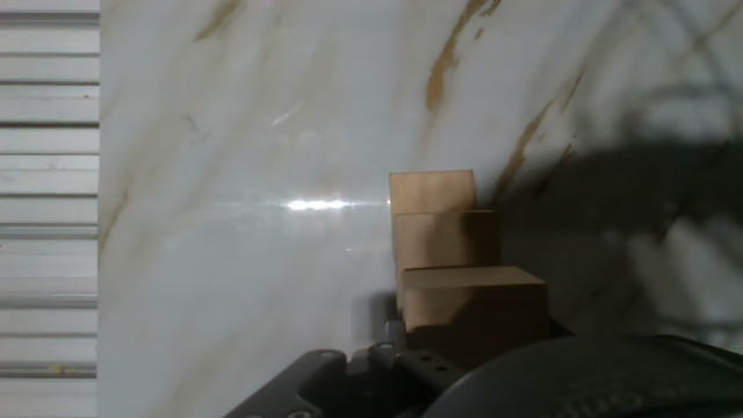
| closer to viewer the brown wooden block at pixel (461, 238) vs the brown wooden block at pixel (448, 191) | The brown wooden block at pixel (461, 238). |
